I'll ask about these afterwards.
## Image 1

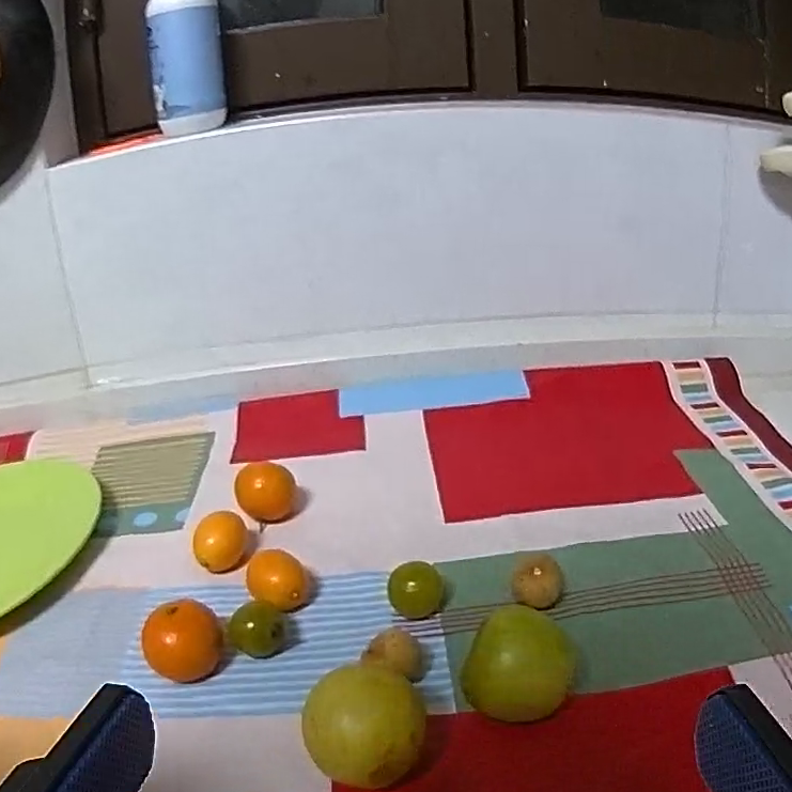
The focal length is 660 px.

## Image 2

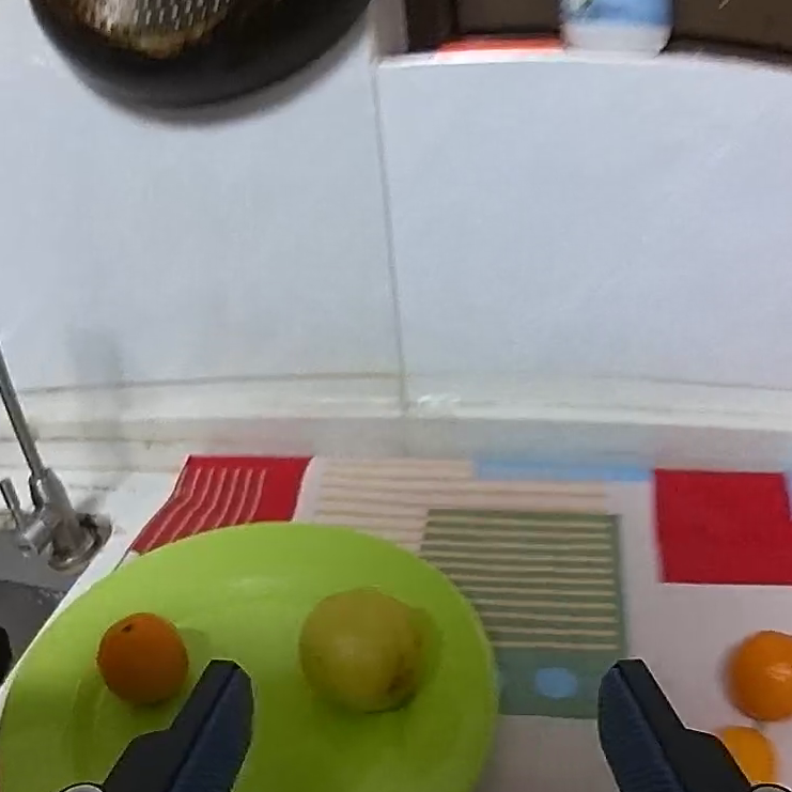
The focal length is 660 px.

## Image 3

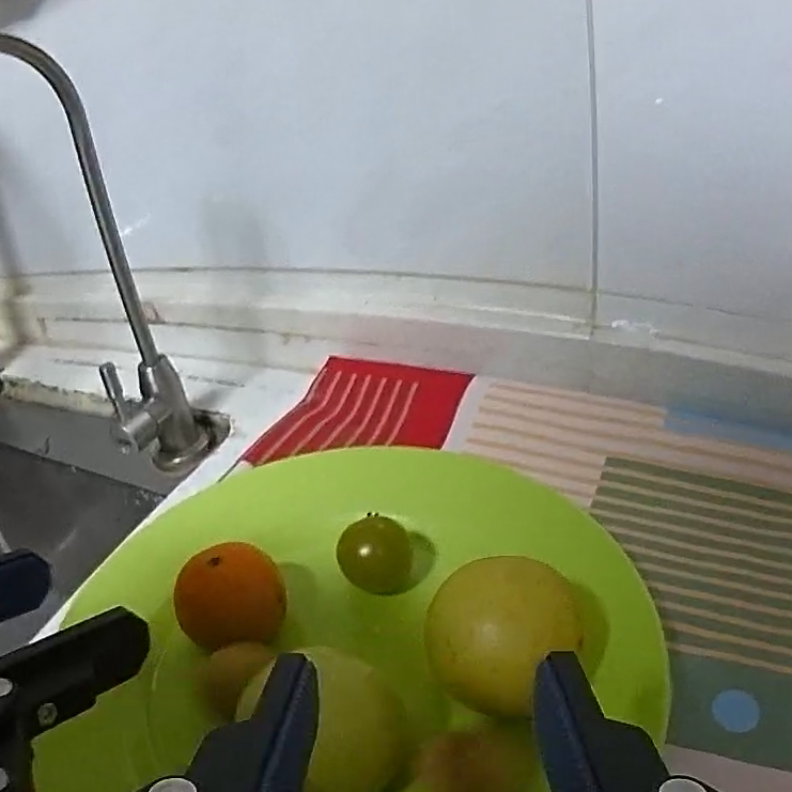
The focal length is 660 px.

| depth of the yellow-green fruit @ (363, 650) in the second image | 23.7 cm |
